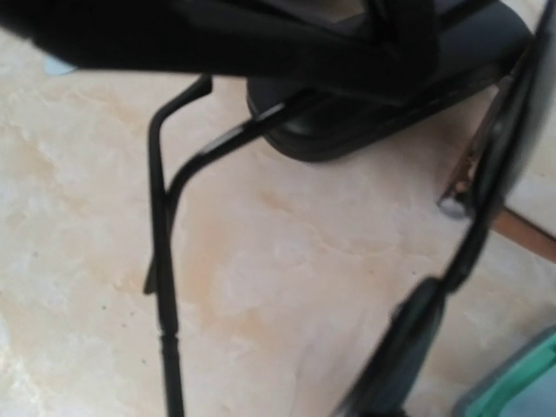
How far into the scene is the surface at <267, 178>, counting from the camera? It's 8.2 inches away.
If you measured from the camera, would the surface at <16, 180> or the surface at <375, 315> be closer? I'd say the surface at <375, 315>.
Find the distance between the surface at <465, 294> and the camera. About 7.3 inches.
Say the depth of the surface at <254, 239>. Its depth is about 7.7 inches.
